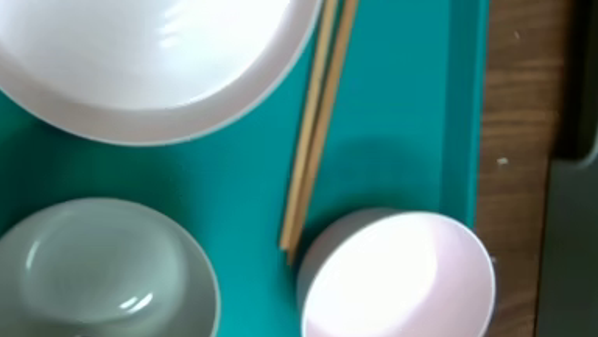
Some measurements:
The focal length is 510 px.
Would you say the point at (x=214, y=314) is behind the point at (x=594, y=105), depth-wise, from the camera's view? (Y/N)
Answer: N
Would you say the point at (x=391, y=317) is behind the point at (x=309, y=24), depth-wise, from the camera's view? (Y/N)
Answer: Y
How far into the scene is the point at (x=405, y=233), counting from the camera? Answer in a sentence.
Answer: It's about 12.6 in away.
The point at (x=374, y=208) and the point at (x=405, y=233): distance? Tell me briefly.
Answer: Around 1.0 in.
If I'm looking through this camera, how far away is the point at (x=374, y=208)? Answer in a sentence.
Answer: That's 12.7 in.
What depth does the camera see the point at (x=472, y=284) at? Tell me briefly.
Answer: Somewhere near 12.6 in.
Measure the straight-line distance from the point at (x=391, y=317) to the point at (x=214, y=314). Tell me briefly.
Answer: Somewhere around 5.0 in.
